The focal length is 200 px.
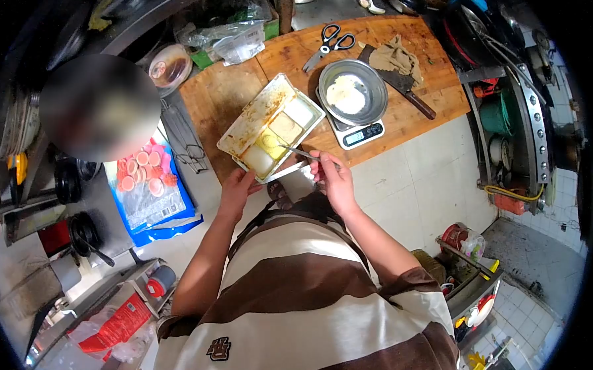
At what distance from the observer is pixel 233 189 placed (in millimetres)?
404

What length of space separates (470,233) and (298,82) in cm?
158.2

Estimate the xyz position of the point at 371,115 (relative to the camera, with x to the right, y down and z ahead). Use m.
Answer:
(0.175, -0.162, 0.432)

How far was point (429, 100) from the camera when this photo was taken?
1.611ft

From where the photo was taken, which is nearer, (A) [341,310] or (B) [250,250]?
(A) [341,310]

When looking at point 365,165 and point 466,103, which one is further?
point 365,165

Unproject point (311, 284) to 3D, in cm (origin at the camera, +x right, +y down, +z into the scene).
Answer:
(2.2, 13.6, 25.6)

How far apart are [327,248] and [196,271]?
9.46 inches

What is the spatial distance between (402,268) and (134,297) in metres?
1.475

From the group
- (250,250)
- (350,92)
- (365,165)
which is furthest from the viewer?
(365,165)

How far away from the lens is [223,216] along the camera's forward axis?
0.384 m

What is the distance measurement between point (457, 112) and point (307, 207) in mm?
697

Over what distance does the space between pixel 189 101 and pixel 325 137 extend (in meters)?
0.371

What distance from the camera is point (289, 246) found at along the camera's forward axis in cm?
31.5

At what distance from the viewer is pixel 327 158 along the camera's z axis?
37.5cm

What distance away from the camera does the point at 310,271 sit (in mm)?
277

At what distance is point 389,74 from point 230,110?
1.475 ft

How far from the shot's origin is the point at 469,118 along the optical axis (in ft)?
4.009

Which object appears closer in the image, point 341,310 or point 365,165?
point 341,310

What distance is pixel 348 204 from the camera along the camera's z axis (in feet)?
1.206

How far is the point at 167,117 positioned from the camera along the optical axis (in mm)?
476

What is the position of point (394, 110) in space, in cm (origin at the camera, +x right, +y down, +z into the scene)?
(27.5, -21.0, 49.6)

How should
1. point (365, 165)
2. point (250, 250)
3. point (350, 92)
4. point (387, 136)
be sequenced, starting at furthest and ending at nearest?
point (365, 165) > point (387, 136) > point (350, 92) > point (250, 250)
